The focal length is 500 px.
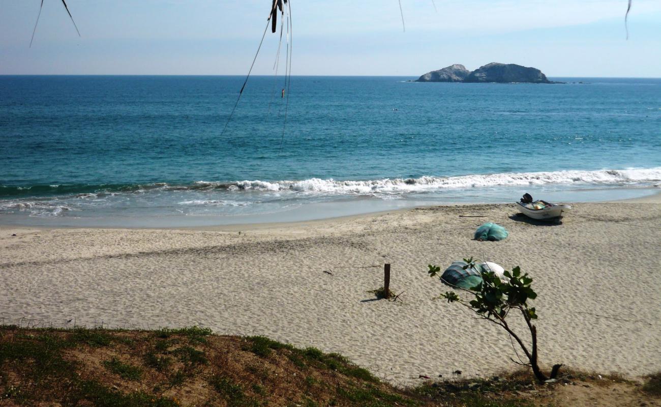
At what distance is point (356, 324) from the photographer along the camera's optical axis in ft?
37.6

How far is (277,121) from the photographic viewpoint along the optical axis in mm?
59125

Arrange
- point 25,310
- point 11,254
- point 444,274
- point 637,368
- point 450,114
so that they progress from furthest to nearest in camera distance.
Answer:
point 450,114
point 11,254
point 444,274
point 25,310
point 637,368

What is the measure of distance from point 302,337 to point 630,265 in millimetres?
11356

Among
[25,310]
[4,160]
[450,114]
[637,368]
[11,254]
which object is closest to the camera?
[637,368]

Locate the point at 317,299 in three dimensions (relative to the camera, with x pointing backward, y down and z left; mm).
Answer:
(-12938, 2502, 352)

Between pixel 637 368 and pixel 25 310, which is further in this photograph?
pixel 25 310

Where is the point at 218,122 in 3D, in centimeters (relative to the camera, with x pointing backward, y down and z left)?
(-5878, -962, 1324)

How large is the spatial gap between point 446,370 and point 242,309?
204 inches

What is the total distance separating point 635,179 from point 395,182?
15.6 metres

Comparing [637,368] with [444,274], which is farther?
[444,274]

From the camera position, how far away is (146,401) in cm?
622

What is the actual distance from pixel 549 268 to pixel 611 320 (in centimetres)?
358

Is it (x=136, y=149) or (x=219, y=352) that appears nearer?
(x=219, y=352)

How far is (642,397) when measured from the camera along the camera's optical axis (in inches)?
326

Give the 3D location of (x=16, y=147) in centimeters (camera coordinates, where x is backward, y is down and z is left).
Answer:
(-3956, -444, 2510)

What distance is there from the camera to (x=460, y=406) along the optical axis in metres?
7.81

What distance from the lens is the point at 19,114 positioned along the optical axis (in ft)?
209

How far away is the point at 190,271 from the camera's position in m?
15.0

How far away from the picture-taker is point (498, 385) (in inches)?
348

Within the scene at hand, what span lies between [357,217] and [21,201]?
17630 mm

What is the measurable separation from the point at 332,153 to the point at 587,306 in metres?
28.6

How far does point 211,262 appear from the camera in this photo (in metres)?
15.8
